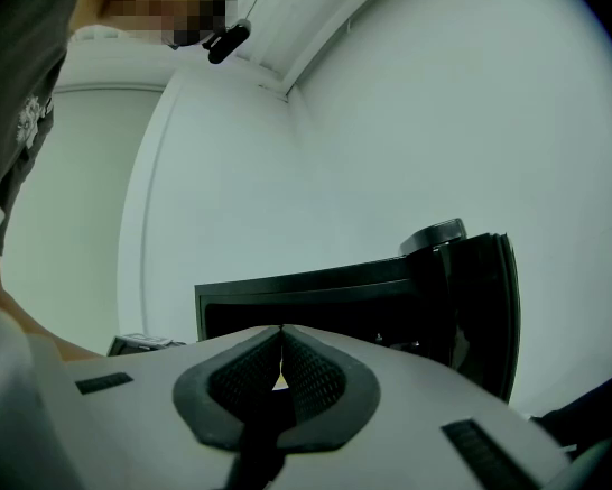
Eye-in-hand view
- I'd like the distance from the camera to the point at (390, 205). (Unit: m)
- Approximately 0.782 m
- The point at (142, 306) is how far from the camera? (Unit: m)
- Approximately 0.442 m
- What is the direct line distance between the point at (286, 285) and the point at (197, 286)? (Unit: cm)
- Approximately 19.9 cm
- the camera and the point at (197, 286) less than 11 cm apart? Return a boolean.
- False
